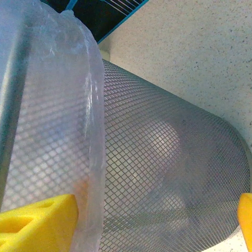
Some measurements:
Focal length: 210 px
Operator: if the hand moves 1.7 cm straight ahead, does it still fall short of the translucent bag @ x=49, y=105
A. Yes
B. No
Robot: A. Yes
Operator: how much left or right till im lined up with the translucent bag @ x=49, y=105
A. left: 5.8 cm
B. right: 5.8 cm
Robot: A. left: 5.8 cm
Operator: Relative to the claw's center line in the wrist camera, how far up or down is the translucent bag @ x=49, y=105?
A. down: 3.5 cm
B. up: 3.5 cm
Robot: B. up: 3.5 cm
